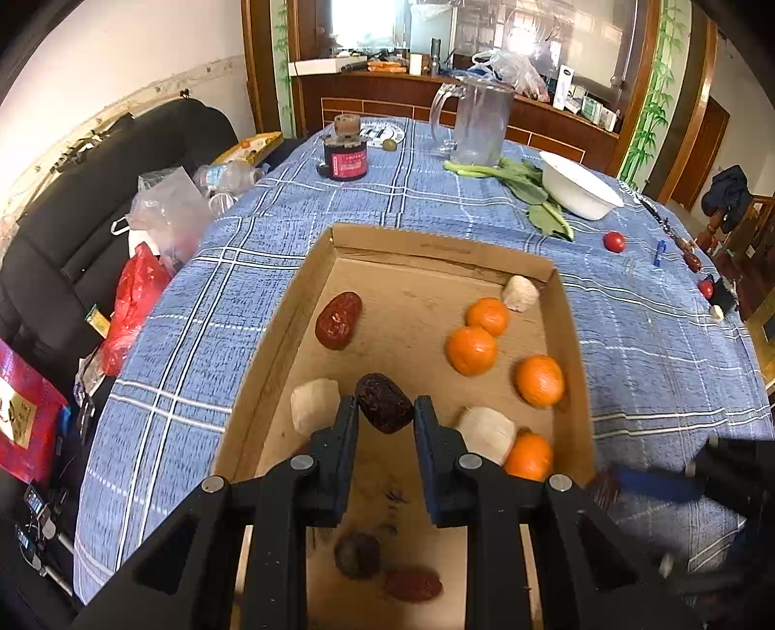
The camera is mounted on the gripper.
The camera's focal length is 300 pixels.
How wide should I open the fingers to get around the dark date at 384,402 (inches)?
~0.7 in
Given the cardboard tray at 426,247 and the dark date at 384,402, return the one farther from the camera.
the cardboard tray
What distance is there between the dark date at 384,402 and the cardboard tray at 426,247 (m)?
~0.165 m
